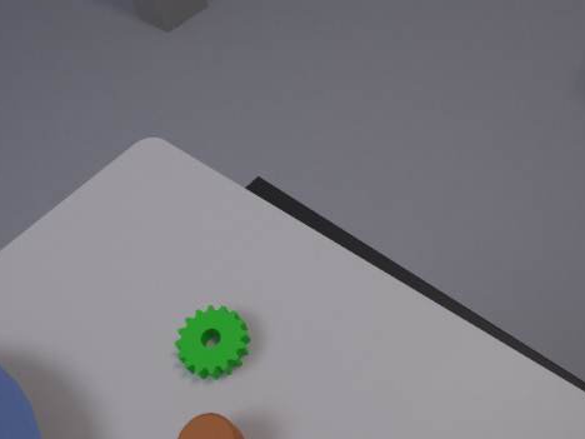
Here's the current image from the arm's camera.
point (461,18)-the gear at (204,333) closer to camera ... the gear at (204,333)
depth margin point (110,133) over point (445,254) ... 0.43 m
range delta point (201,24) minus point (45,124) ... 0.27 m
